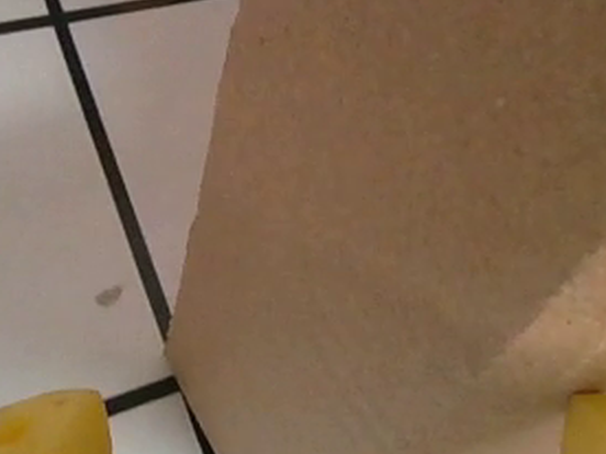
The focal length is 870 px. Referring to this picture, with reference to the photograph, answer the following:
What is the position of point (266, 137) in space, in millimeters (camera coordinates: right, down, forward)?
(-5, -12, 113)

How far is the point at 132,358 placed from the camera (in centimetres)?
19.7

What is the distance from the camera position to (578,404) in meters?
0.091

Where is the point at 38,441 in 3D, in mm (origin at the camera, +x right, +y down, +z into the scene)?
(-24, 19, 82)

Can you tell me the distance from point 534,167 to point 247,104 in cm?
5.0

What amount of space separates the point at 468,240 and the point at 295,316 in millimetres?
47

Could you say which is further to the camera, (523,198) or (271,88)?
(271,88)

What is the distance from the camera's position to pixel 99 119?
21.7 cm

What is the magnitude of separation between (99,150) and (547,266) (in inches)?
6.14

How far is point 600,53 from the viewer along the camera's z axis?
0.063m

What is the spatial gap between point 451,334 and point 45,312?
0.409ft

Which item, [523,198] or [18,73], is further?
[18,73]

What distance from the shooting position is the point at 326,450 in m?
0.137

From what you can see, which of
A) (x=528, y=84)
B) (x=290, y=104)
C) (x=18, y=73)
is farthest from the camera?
(x=18, y=73)

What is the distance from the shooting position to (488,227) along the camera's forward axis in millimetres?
82

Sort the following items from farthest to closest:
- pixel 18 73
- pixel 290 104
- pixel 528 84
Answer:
pixel 18 73, pixel 290 104, pixel 528 84

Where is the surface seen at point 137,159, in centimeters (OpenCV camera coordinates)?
(-4.1, -1.7, 21.6)

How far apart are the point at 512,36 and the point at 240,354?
0.314 ft

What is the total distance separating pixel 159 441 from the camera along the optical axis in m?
0.192

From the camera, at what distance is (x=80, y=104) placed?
21.7 cm

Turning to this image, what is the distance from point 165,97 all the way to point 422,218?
0.147 m

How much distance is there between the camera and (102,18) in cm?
22.9
